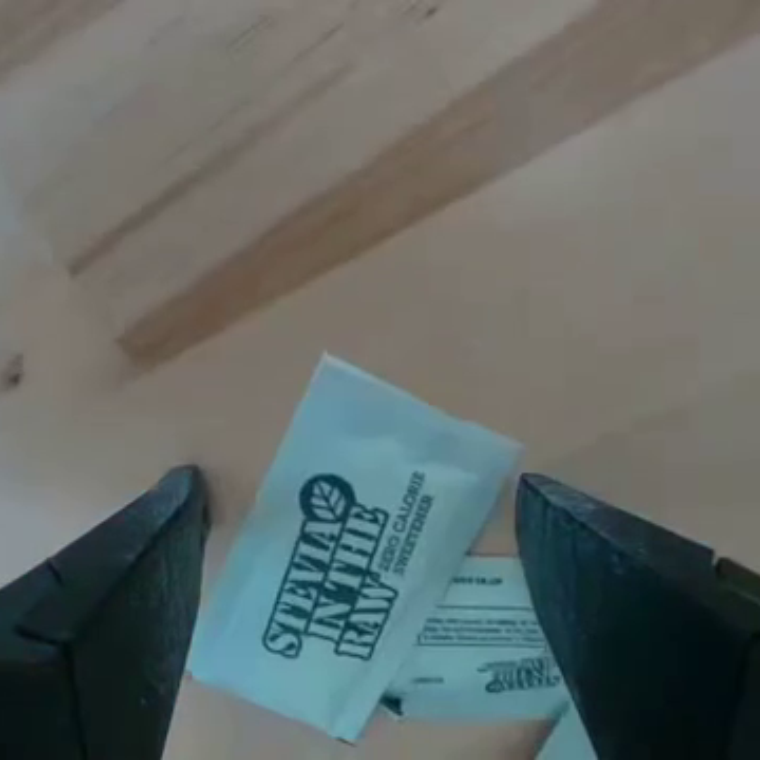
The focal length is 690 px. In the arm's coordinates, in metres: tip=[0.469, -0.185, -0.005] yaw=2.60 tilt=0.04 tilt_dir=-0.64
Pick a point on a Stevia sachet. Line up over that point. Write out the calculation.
Stevia sachet: at (353, 543)
Going straight down, the gripper lands at: (373, 497)
Gap right in the picture ≈ -0.003 m
Gap up in the picture ≈ -0.009 m
Picture right, in the arm's axes = (cos(yaw), sin(yaw)) = (cos(2.60), sin(2.60)) = (-0.857, 0.516)
Picture up, in the arm's axes = (-sin(yaw), cos(yaw)) = (-0.516, -0.857)
Move = gap right × picture right + gap up × picture up = -0.003 × (-0.857, 0.516) + (-0.009) × (-0.516, -0.857) = (0.007, 0.006) m
Goal = tip + move = (0.469, -0.185) + (0.007, 0.006) = (0.476, -0.179) m
Length of the move = √(0.007² + 0.006²) = 0.009 m
Lined up already (within 0.02 m)? 0.009 < 0.02, so yes
